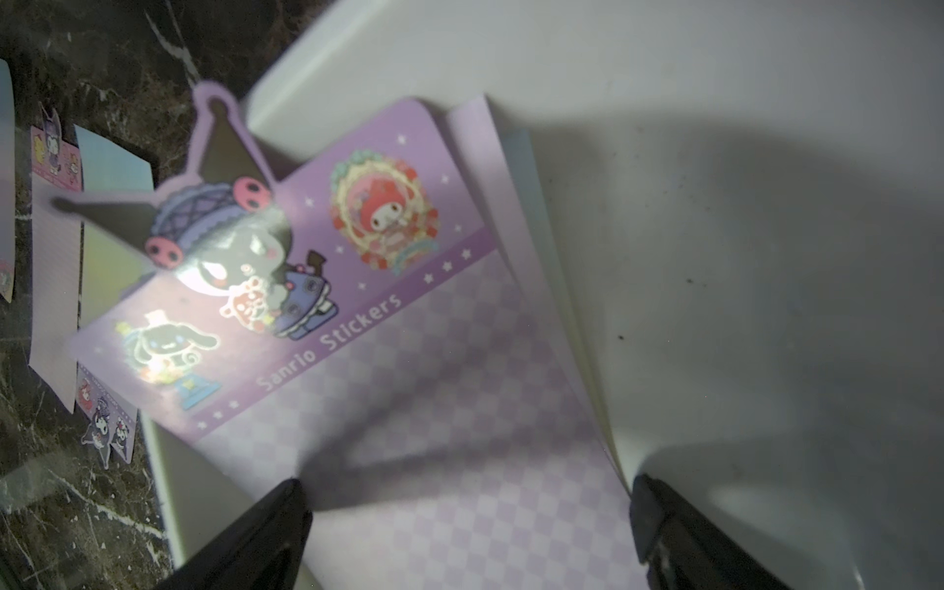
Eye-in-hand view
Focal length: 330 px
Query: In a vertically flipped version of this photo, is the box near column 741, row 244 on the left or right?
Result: Right
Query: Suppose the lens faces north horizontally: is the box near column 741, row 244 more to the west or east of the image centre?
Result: East
